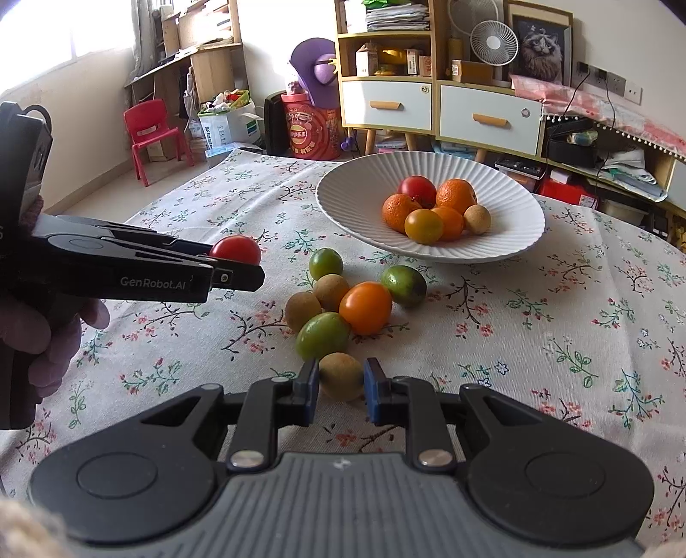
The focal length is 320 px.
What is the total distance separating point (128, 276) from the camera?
108 millimetres

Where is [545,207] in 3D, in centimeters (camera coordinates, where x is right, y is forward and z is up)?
(24.2, 31.2, 9.9)

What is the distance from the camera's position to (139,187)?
5.118 feet

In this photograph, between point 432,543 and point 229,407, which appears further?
point 229,407

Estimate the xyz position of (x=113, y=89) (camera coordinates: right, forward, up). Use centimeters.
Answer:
(-169.2, 155.9, 150.6)

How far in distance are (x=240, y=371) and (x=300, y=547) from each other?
0.17 meters

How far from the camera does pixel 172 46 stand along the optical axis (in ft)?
5.22

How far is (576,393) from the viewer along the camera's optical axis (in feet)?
0.48

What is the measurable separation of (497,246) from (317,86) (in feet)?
4.14

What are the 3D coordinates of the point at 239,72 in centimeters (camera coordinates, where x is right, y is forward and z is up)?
(-61.2, 152.6, 132.2)

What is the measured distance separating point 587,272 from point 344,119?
1174 mm

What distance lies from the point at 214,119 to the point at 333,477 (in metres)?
1.75

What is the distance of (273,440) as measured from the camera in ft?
0.21

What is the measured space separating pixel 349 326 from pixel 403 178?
0.21m

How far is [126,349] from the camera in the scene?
211 millimetres

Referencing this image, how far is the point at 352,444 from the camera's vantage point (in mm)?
150

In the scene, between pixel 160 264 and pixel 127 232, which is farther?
pixel 127 232

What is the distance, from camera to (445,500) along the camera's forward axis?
4.4cm

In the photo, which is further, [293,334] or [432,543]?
[293,334]

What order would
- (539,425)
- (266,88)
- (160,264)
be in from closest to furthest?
1. (539,425)
2. (160,264)
3. (266,88)

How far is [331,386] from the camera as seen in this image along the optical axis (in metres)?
0.13

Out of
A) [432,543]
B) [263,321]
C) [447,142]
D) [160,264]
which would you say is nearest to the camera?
[432,543]

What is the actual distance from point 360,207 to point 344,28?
1.11 m
